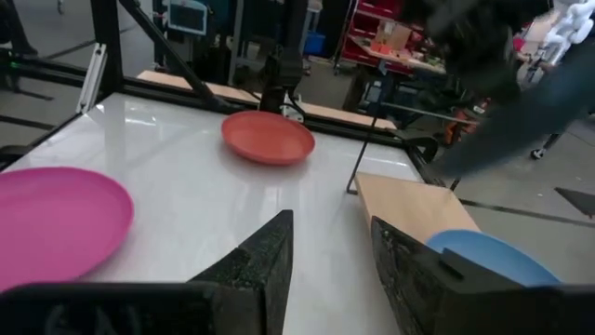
Operator: how far till the fingertips are even with the shelf board located at x=408, y=205
Robot: 34.3 cm
Operator: How far do the fingertips need to slide left or right to match up with the shelf board located at x=408, y=205?
Robot: 16.9 cm to the right
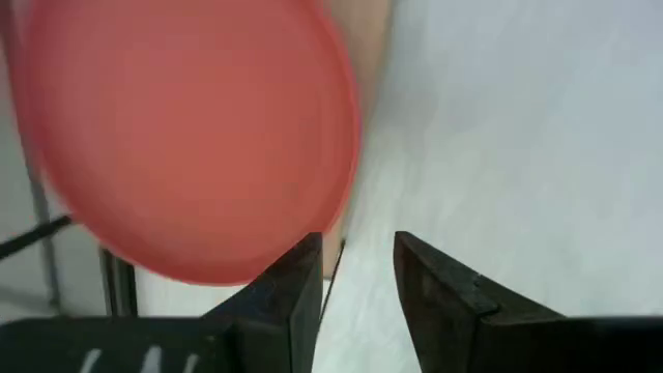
Operator: how far till the fingertips are even with the red plate located at x=186, y=135
Robot: 11.5 cm
Operator: How far do the fingertips need to slide left or right to match up with the red plate located at x=186, y=135?
Robot: 10.5 cm to the left
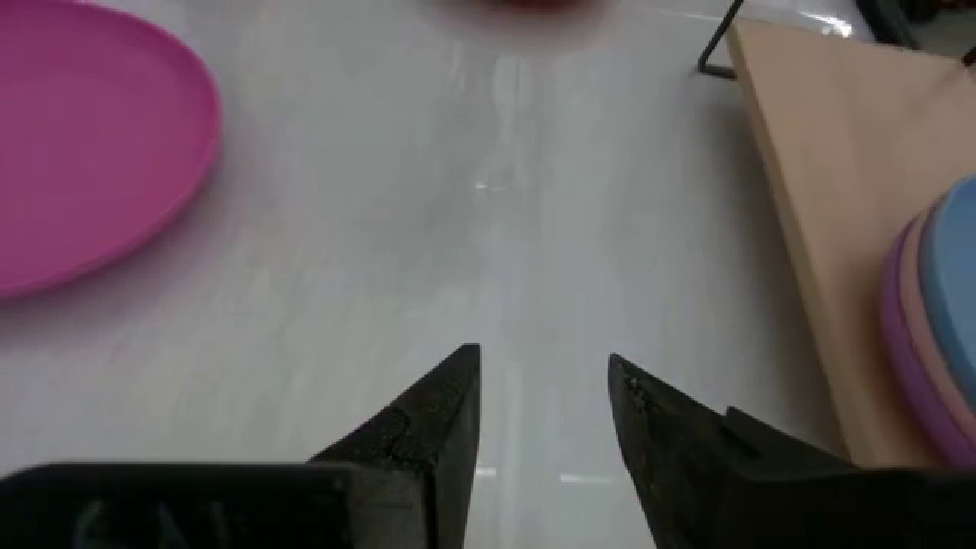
Operator: how far till the fingertips are even with the pink plate located at x=915, y=359
Robot: 9.2 cm
Operator: How far do the fingertips need to slide left or right to match up with the pink plate located at x=915, y=359?
Robot: 17.5 cm to the right
